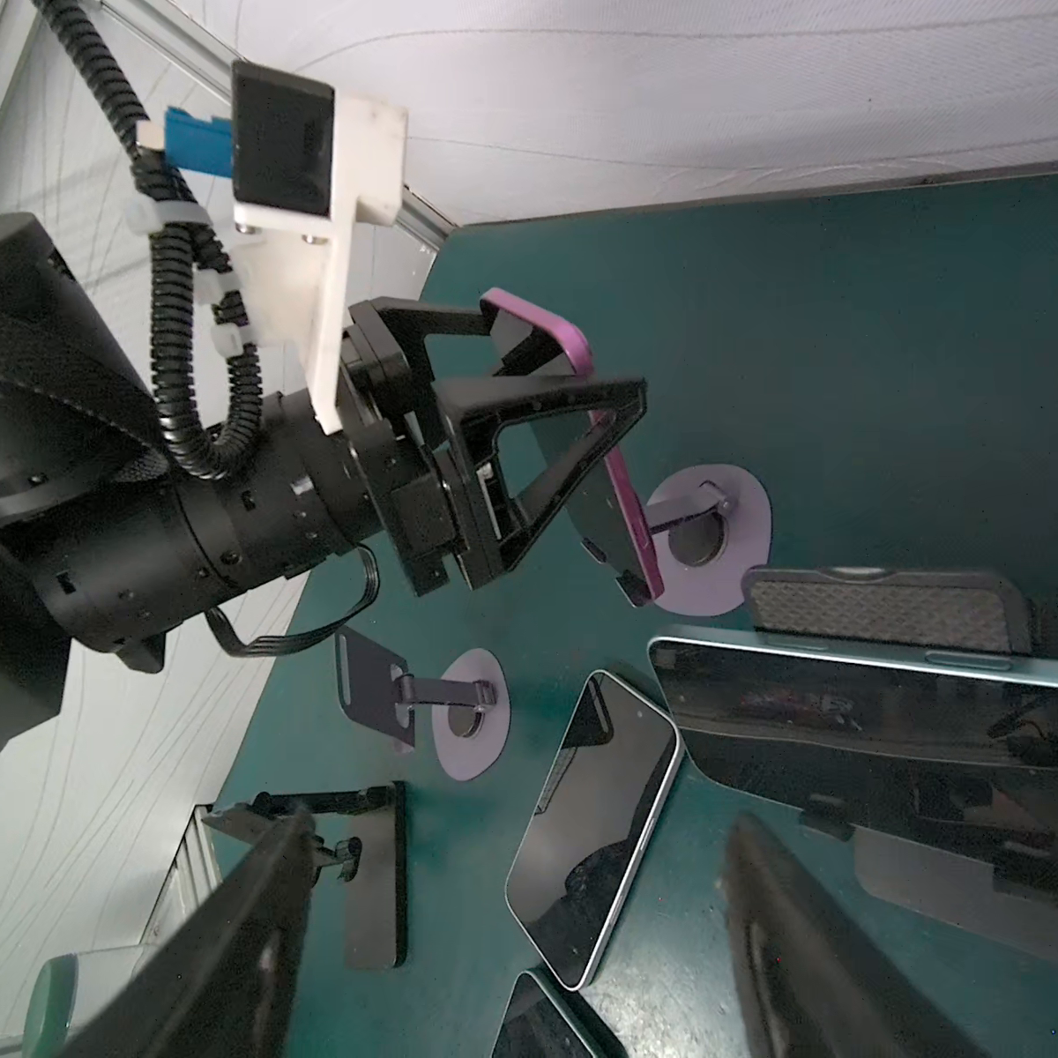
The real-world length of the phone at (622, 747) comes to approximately 14.9 cm.
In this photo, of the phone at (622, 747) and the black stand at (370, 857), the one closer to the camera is the phone.
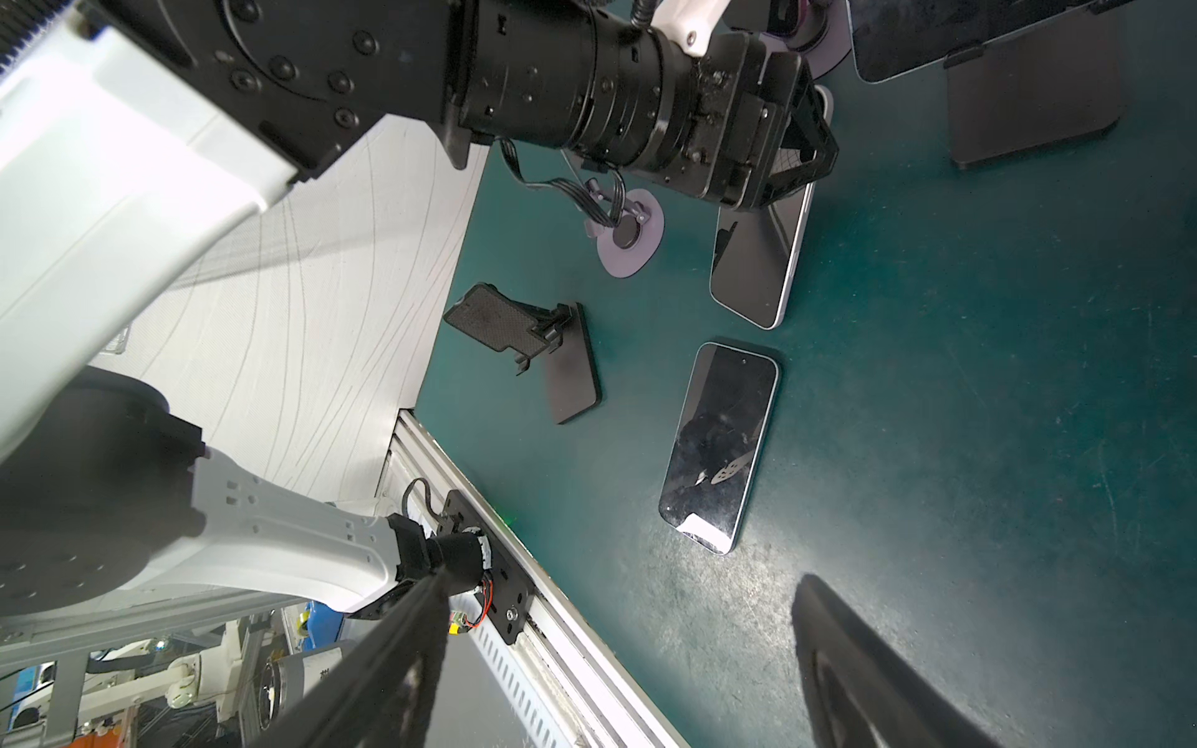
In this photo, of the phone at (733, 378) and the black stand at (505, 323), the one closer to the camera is the phone.
